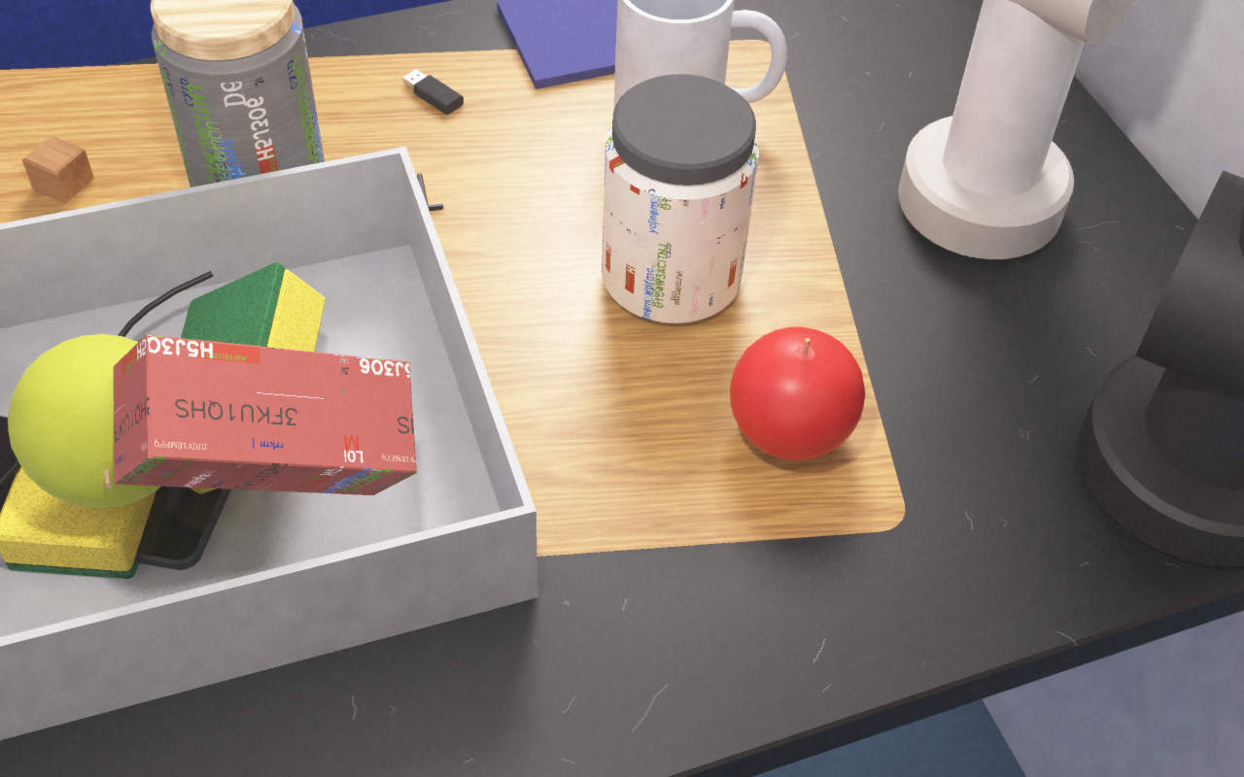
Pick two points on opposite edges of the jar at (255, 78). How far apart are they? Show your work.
Real size ≈ 7.7 cm
Edges: (166, 94), (309, 70)
Size in the image = √((309 - 166)² + (94 - 70)²) = 145 px
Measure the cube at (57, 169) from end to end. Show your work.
Real size ≈ 3.9 cm
Edges: (34, 189), (81, 149)
Size in the image = √((81 - 34)² + (189 - 149)²) = 62 px
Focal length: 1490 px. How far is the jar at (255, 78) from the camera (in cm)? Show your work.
Depth = focal length × real size / size in the image = 1490 × 7.7 / 145 = 79.1 cm
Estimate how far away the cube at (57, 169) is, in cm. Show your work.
Depth = focal length × real size / size in the image = 1490 × 3.9 / 62 = 93.7 cm
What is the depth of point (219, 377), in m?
0.642
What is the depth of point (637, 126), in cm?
78.1
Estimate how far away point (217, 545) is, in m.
0.748
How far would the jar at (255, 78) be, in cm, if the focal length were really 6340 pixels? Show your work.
Depth = focal length × real size / size in the image = 6340 × 7.7 / 145 = 336.7 cm
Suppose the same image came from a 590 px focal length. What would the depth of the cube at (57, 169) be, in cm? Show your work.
Depth = focal length × real size / size in the image = 590 × 3.9 / 62 = 37.1 cm
